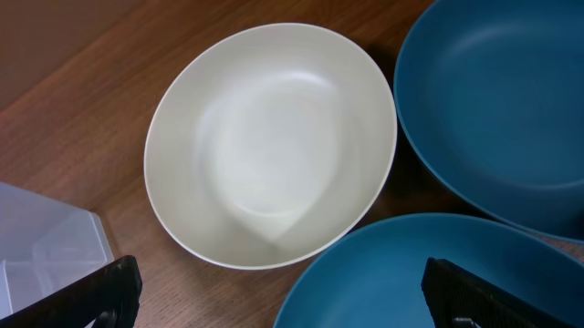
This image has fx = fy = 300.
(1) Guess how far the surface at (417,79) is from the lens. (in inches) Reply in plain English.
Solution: Roughly 9.3 inches.
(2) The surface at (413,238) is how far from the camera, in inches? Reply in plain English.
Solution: 7.7 inches from the camera.
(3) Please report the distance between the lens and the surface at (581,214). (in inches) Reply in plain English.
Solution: Looks like 7.4 inches.
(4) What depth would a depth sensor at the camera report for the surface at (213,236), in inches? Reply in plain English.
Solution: It's roughly 9.2 inches from the lens.
